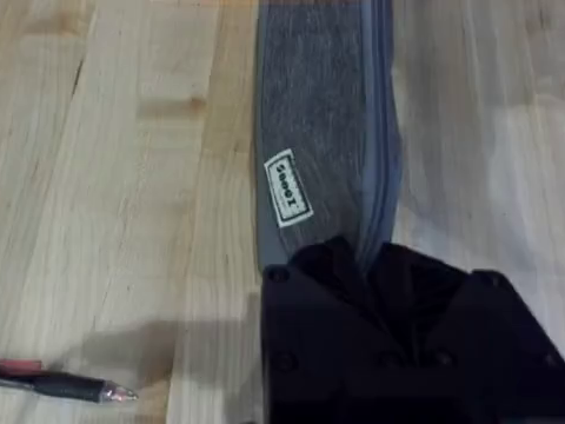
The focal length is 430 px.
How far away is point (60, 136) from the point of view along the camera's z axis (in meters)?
0.27

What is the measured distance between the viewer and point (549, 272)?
272 millimetres

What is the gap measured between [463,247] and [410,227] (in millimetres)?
34

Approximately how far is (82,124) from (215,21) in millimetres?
122

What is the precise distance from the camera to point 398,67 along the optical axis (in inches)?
12.37

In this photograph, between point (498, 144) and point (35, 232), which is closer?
point (35, 232)

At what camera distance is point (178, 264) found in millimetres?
251

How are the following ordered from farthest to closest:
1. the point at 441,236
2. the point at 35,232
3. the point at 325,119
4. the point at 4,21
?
1. the point at 4,21
2. the point at 441,236
3. the point at 35,232
4. the point at 325,119

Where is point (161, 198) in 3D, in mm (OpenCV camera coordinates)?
(-76, -8, 264)

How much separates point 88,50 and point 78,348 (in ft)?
0.66

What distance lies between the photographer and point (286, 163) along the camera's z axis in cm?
21.8

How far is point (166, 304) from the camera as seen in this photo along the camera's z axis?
0.795 feet

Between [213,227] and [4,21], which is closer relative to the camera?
[213,227]

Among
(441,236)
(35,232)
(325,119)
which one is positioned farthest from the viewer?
(441,236)

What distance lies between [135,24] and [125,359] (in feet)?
0.76

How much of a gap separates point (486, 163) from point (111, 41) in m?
0.27

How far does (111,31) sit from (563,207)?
32.9cm

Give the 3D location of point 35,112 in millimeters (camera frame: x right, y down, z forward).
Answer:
(-164, -66, 276)

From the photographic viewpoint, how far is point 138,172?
0.880 feet

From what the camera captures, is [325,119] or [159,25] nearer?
[325,119]

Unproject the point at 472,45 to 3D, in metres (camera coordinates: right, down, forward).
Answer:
(0.139, -0.122, 0.326)

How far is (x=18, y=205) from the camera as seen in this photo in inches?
9.97

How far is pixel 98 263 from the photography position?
247 mm
